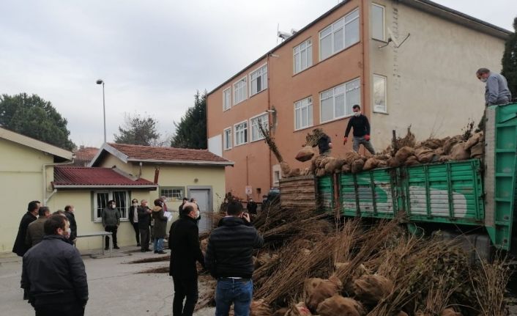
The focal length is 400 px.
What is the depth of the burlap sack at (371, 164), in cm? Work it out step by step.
Opposite edges: (364, 163), (377, 163)
True size ≈ 27.9 cm
Size in the image = 377 − 364 = 13 px
Depth = focal length × true size ÷ size in the image = 400 × 27.9 ÷ 13 = 858.5 cm
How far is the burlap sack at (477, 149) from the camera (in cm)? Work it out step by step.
Opposite edges: (477, 143), (477, 157)
True size ≈ 21.9 cm
Size in the image = 157 − 143 = 14 px
Depth = focal length × true size ÷ size in the image = 400 × 21.9 ÷ 14 = 625.7 cm
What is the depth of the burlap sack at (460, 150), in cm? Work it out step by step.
Opposite edges: (448, 154), (469, 154)
True size ≈ 33.4 cm
Size in the image = 469 − 448 = 21 px
Depth = focal length × true size ÷ size in the image = 400 × 33.4 ÷ 21 = 636.2 cm
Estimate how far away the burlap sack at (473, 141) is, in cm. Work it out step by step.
Opposite edges: (464, 148), (482, 132)
True size ≈ 38.3 cm
Size in the image = √((482 − 464)² + (148 − 132)²) = 24 px
Depth = focal length × true size ÷ size in the image = 400 × 38.3 ÷ 24 = 638.3 cm
